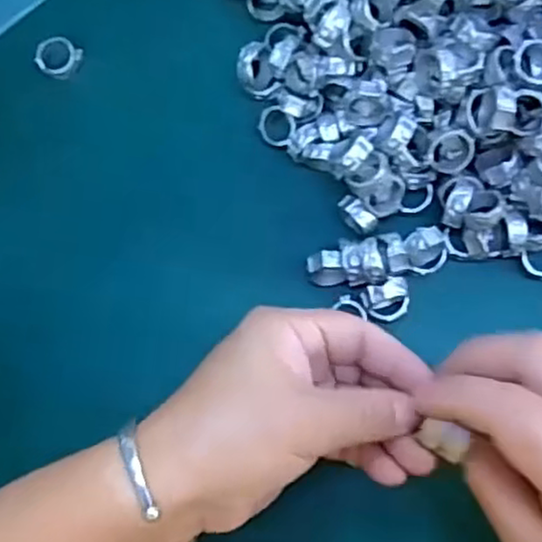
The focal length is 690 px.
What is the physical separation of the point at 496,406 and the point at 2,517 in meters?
0.18

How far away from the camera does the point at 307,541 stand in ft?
1.07

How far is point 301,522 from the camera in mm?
326

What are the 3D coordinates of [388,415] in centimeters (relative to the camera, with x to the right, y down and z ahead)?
(4.6, 5.6, 26.2)

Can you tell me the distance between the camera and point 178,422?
0.25 meters

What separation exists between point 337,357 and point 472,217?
9.9 cm

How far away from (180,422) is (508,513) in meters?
0.12

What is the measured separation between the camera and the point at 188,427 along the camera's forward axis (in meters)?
0.25

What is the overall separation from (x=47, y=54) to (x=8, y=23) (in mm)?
34

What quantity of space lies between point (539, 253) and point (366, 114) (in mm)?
109

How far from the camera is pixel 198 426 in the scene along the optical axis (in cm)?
24.7

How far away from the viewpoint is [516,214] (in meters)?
0.32

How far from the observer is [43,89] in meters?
0.38

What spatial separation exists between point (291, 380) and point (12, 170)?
215 mm

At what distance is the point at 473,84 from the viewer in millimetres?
315

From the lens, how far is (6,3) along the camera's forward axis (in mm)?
393

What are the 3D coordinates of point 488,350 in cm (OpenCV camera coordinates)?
(7.9, 2.9, 24.3)

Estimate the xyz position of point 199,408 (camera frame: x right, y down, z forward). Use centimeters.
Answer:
(-2.5, 5.0, 25.0)
